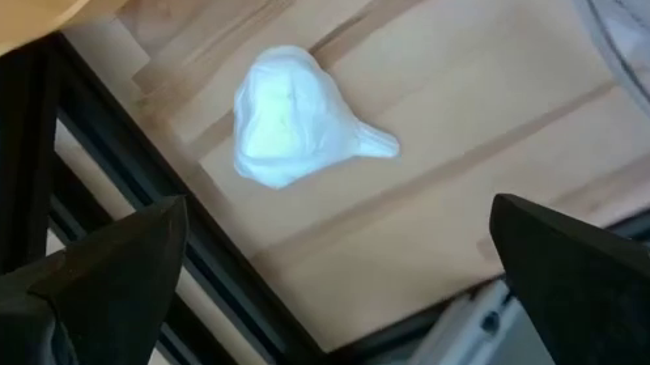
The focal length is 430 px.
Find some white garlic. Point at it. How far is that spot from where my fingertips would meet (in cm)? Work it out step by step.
Where the fingertips would meet: at (340, 217), depth ~ 11.0 cm
White garlic: at (296, 118), depth ~ 18.2 cm
Ahead = object depth - fingertip depth = 18.2 - 11.0 = 7.2 cm
Right of the fingertips ~ -1.2 cm
Down from the fingertips ~ -3.0 cm
Total distance = sqrt(ahead**2 + right**2 + down**2) = sqrt(7.2**2 + (-1.2)**2 + (-3.0)**2) = 7.9 cm
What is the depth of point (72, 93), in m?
0.205
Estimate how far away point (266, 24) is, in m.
0.198
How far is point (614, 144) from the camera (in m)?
0.182
